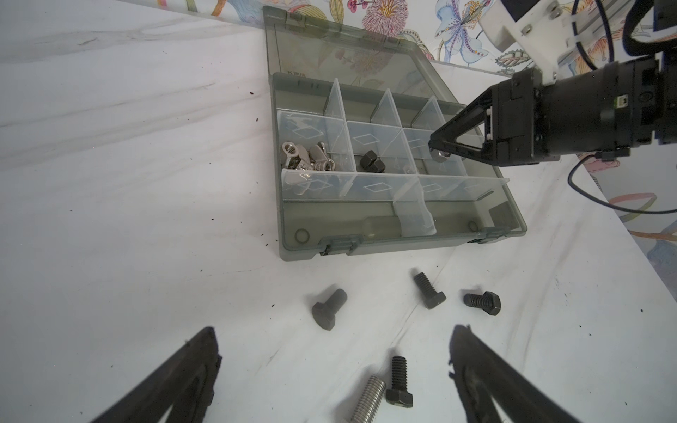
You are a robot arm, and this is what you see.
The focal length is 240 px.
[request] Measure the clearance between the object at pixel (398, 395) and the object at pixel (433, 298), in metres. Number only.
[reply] 0.054
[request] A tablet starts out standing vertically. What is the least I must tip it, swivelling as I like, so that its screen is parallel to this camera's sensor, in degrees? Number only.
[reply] 59
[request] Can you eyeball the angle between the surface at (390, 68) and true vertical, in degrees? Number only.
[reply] 87
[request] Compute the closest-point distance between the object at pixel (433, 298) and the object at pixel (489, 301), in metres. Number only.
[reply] 0.042
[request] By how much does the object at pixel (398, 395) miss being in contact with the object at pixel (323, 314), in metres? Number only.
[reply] 0.064
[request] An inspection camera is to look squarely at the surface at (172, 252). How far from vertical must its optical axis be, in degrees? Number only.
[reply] 0
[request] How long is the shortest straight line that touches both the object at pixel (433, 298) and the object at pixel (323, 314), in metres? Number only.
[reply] 0.086
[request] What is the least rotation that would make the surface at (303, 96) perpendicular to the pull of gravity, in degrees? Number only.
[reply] 86
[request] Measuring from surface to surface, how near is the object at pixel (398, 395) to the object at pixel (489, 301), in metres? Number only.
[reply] 0.102
